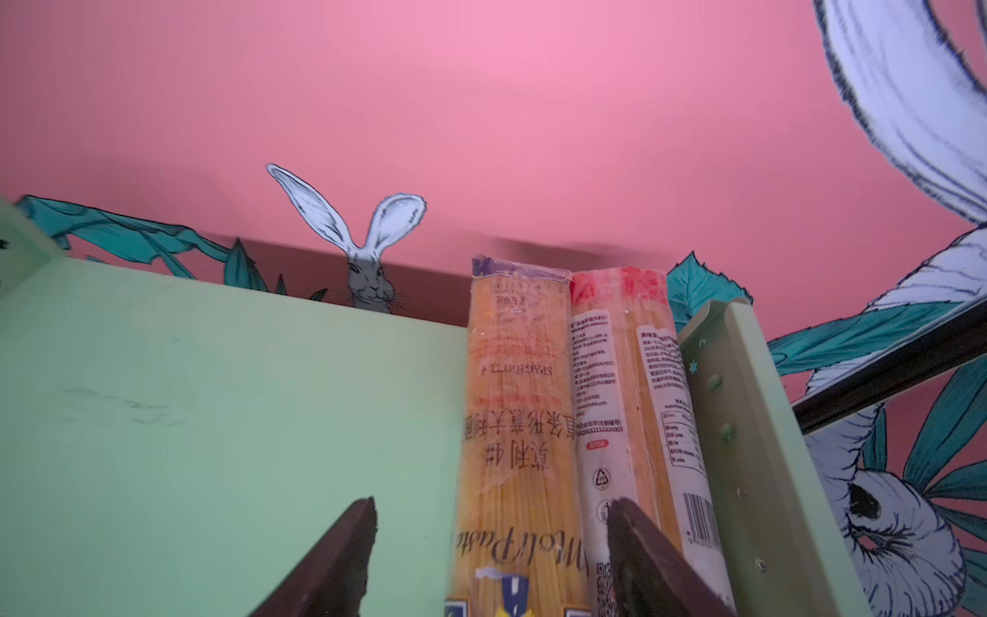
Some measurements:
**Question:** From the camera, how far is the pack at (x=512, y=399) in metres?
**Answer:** 0.205 m

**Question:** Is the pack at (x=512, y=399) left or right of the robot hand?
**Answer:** right

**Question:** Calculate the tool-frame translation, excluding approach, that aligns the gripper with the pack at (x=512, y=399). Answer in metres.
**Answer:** right 0.016 m; down 0.045 m

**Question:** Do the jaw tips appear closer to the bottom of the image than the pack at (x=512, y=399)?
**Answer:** yes

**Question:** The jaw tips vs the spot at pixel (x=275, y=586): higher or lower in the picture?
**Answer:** higher

